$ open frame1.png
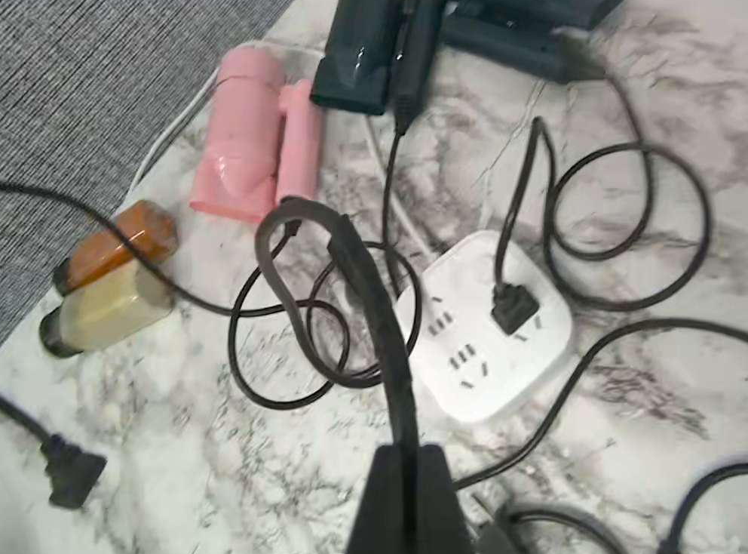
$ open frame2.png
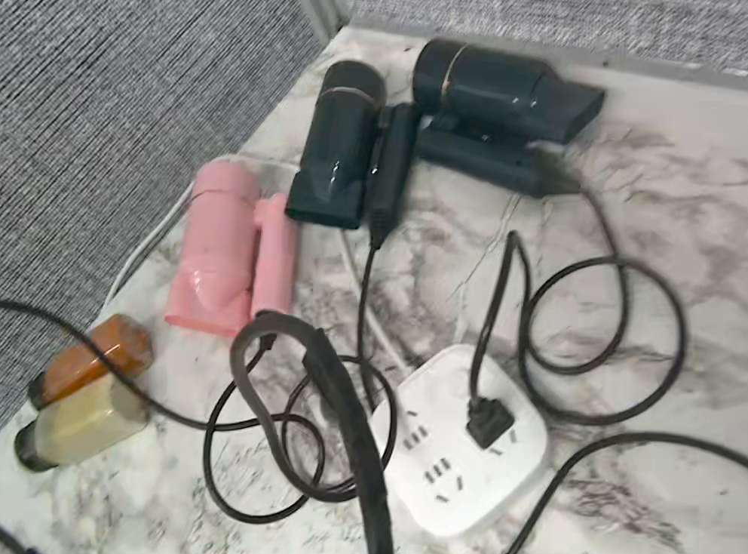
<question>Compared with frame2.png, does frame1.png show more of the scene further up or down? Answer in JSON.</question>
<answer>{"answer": "down"}</answer>
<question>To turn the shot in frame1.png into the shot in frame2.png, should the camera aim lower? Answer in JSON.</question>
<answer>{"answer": "no"}</answer>
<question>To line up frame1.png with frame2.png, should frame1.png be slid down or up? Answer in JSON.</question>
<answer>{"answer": "down"}</answer>
